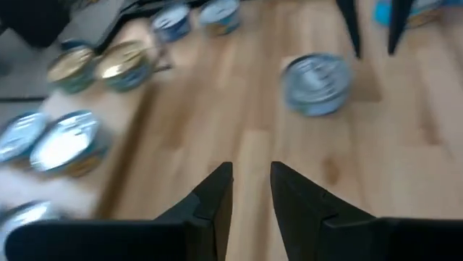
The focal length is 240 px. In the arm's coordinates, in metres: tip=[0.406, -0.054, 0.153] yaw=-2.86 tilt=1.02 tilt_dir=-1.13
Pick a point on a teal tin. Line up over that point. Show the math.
Teal tin: at (71, 68)
Where the gripper would land: (284, 245)
Offset right in the image ≈ -0.301 m
Offset up in the image ≈ 0.262 m
Image right, in the arm's axes = (cos(yaw), sin(yaw)) = (cos(-2.86), sin(-2.86)) = (-0.961, -0.278)
Image up, in the arm's axes = (-sin(yaw), cos(yaw)) = (0.278, -0.961)
Move = offset right × image right + offset up × image up = -0.301 × (-0.961, -0.278) + 0.262 × (0.278, -0.961) = (0.362, -0.168) m
Goal = tip + move = (0.406, -0.054) + (0.362, -0.168) = (0.768, -0.222) m
Distance to move = √(0.362² + (-0.168)²) = 0.399 m
Lined up before the move (within 0.02 m)? 0.399 ≥ 0.02, so no
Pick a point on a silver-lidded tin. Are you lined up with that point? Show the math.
Silver-lidded tin: at (24, 129)
Where the gripper would land: (284, 245)
Offset right in the image ≈ -0.325 m
Offset up in the image ≈ 0.145 m
Image right, in the arm's axes = (cos(yaw), sin(yaw)) = (cos(-2.86), sin(-2.86)) = (-0.961, -0.278)
Image up, in the arm's axes = (-sin(yaw), cos(yaw)) = (0.278, -0.961)
Move = offset right × image right + offset up × image up = -0.325 × (-0.961, -0.278) + 0.145 × (0.278, -0.961) = (0.353, -0.049) m
Goal = tip + move = (0.406, -0.054) + (0.353, -0.049) = (0.759, -0.103) m
Distance to move = √(0.353² + (-0.049)²) = 0.356 m
Lined up (within 0.02 m)? 0.356 ≥ 0.02, so no
